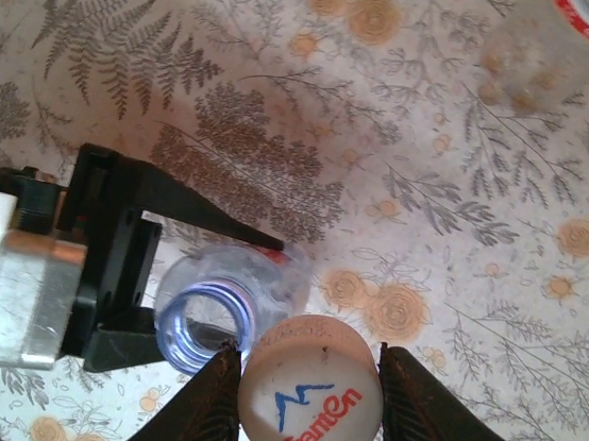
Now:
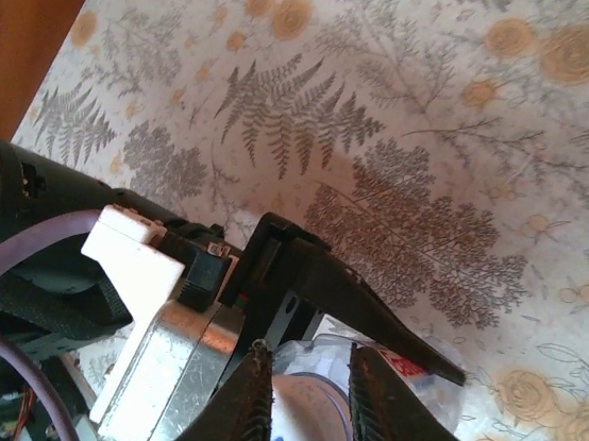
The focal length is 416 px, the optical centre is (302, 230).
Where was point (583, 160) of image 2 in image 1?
[380, 106]
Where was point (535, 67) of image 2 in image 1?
[345, 26]
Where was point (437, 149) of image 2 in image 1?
[270, 93]
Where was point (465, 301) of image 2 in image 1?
[298, 222]
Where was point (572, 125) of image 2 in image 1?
[372, 77]
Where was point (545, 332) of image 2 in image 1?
[357, 239]
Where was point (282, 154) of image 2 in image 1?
[119, 93]
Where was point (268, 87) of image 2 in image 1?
[96, 19]
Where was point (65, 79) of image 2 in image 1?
out of view
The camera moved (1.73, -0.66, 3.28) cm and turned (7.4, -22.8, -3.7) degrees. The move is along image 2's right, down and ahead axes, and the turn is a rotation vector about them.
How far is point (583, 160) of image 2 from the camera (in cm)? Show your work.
In image 1: (380, 106)
Lens distortion: small
Without the rotation = (380, 106) rotated by (-7.4, 22.8, 3.7) degrees = (578, 159)
Parallax in x = 578 - 583 = -5 px, too small to triangulate
Depth ~ 23.7 cm
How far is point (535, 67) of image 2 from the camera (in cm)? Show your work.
In image 1: (345, 26)
Lens distortion: small
Without the rotation = (345, 26) rotated by (-7.4, 22.8, 3.7) degrees = (535, 76)
Parallax in y = 76 - 67 = 9 px, too small to triangulate
Depth ~ 25.6 cm
